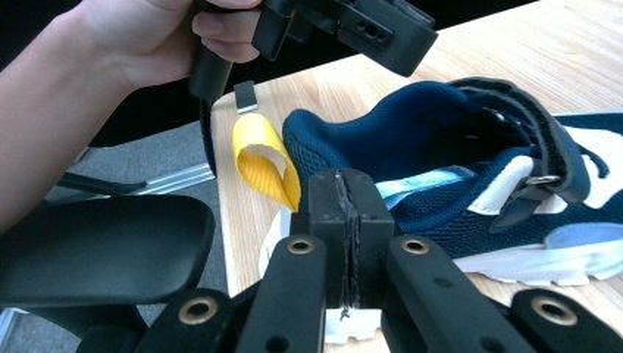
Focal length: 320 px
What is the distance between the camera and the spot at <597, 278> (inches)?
6.3 inches
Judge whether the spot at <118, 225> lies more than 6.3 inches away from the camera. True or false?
true
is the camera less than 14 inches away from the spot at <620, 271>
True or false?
true
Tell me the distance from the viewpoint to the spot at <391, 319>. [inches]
2.7 inches
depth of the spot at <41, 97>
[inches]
7.8 inches
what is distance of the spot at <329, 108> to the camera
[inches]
11.5 inches
